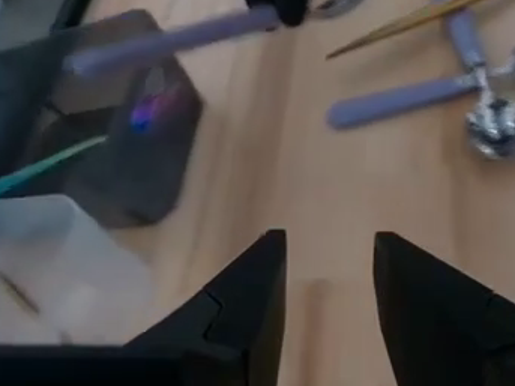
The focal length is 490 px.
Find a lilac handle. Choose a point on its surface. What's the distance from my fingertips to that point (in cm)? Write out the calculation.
Where the fingertips would meet: pixel (337, 259), depth ~ 11.0 cm
Lilac handle: pixel (368, 108), depth ~ 31.5 cm
Ahead = object depth - fingertip depth = 31.5 - 11.0 = 20.5 cm
Right of the fingertips ~ 3.9 cm
Down from the fingertips ~ -6.1 cm
Total distance = sqrt(ahead**2 + right**2 + down**2) = sqrt(20.5**2 + 3.9**2 + (-6.1)**2) = 21.7 cm
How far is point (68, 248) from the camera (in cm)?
24.6
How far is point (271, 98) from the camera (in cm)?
36.4
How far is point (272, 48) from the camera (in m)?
0.39
